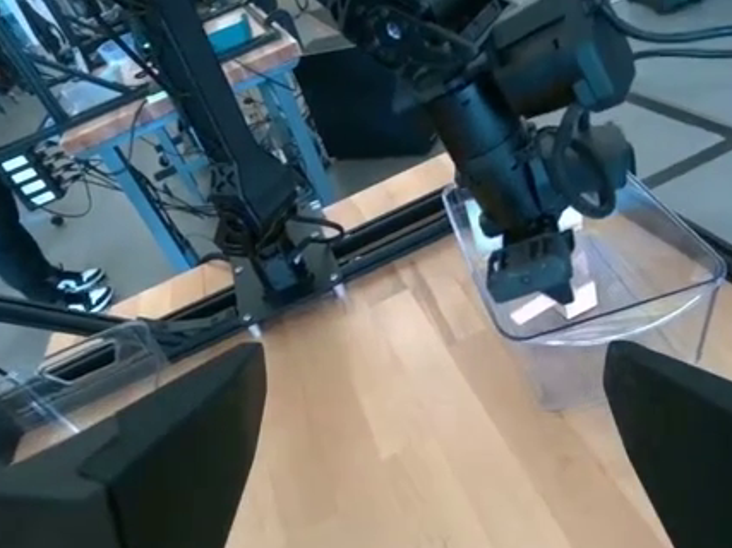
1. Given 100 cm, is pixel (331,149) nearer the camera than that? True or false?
false
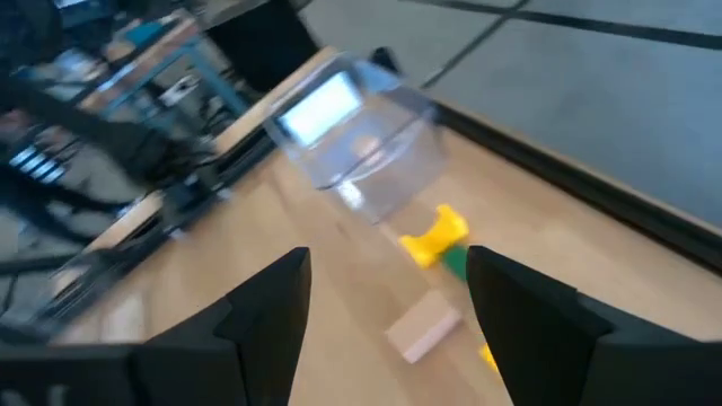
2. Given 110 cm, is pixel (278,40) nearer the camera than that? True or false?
false
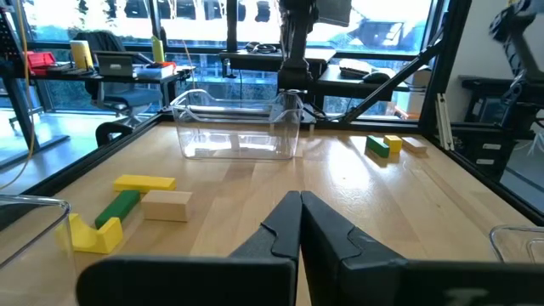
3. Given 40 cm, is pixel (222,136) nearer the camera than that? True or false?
false
